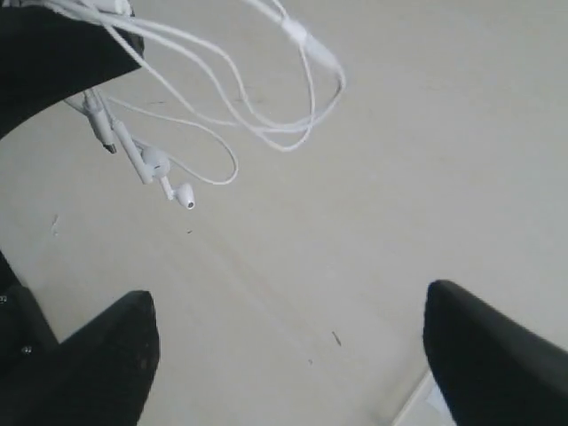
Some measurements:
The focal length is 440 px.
how far away is the spot at (500, 52) from the camera in this shot
A) 49 cm B) 90 cm
Answer: A)
Order the spot at (563, 140) and the spot at (91, 231) by distance to the camera: which is closest?
A) the spot at (563, 140) B) the spot at (91, 231)
Answer: A)
Looking at this photo, what's the depth of the spot at (351, 327)?
A) 22 cm B) 42 cm
Answer: B)
Report the depth difference of the spot at (491, 209) with respect to the spot at (551, 355).
A) 35 cm B) 62 cm
Answer: A)
From where this photo was taken, how far away is the spot at (296, 272)?
A) 65 cm B) 22 cm C) 45 cm D) 31 cm
Answer: C)
If you stretched a string from the spot at (296, 272) straight to the spot at (491, 209), how long would it be?
A) 5 cm B) 20 cm C) 10 cm
Answer: B)
